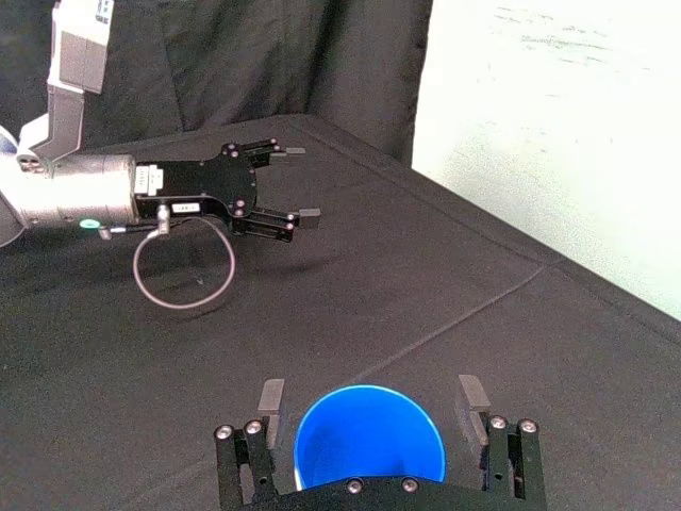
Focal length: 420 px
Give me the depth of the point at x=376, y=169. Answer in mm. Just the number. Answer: 634
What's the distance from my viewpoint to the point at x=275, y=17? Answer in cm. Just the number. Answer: 70.3
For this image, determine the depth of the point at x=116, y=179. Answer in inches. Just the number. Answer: 12.6
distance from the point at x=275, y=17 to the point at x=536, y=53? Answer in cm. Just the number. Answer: 44.2
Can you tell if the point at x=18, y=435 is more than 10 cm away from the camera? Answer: yes
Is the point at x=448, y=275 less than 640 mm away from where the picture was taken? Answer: yes
